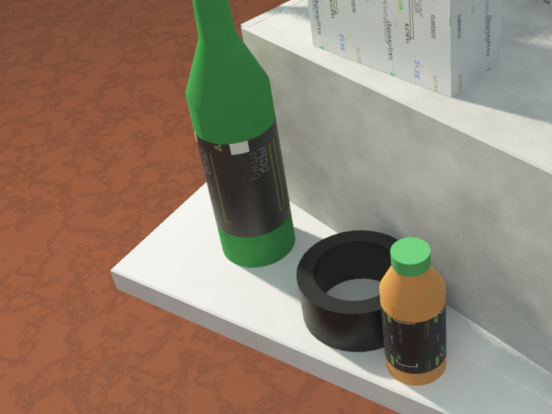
From the camera, how far is the surface at (453, 276)?
(A) 337mm
(B) 728mm
(B)
How much extra depth does the surface at (100, 111) have over the bottle at (414, 314)?
(A) 895mm
(B) 3166mm
(C) 1684mm
(C)
Of the surface at (259, 44) and the surface at (496, 72), which lies nearer to the camera?
(A) the surface at (496, 72)
(B) the surface at (259, 44)
(A)
If I drew a straight line from the bottle at (414, 314) to the surface at (324, 30), how long would it be?
(A) 1083mm
(B) 534mm
(C) 264mm
(C)
Camera distance of the surface at (324, 30)?
(A) 2413mm
(B) 736mm
(C) 1332mm
(B)
